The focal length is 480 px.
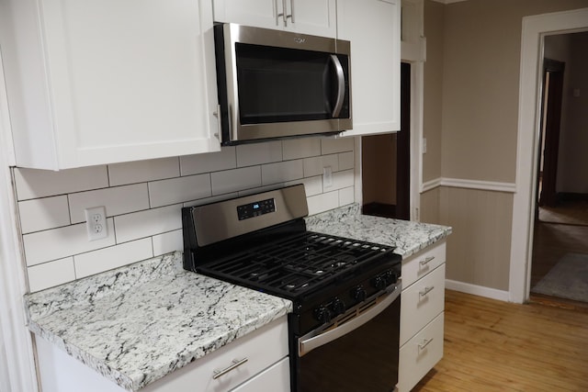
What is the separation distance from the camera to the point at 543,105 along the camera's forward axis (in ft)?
20.0

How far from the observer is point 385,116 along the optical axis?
2.40 metres

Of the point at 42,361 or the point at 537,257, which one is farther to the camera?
the point at 537,257

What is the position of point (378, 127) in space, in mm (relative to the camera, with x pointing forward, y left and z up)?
(2354, -416, 341)

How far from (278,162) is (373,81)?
0.60m

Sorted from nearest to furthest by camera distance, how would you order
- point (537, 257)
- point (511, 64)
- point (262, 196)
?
point (262, 196) < point (511, 64) < point (537, 257)

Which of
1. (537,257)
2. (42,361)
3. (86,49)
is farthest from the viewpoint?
(537,257)

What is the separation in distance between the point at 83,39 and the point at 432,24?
2.86 m

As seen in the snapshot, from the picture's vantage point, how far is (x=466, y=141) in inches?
145

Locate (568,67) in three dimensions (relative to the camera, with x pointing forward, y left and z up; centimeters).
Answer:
(646, -372, 175)

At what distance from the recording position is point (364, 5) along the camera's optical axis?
2174 millimetres

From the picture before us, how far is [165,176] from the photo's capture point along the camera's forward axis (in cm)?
182

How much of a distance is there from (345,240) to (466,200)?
1.91 m

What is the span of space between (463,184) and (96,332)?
3.08 metres

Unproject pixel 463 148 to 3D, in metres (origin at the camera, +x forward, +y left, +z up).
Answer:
(3.70, -1.32, 0.37)

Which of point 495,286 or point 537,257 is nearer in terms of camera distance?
point 495,286

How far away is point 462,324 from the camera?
3.29 m

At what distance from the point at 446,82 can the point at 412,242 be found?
196 cm

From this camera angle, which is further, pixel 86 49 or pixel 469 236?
pixel 469 236

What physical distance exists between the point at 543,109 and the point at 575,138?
38.3 inches

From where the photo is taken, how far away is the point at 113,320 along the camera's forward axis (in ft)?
4.70

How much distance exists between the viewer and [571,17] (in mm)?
3104

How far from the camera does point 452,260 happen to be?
3855 millimetres
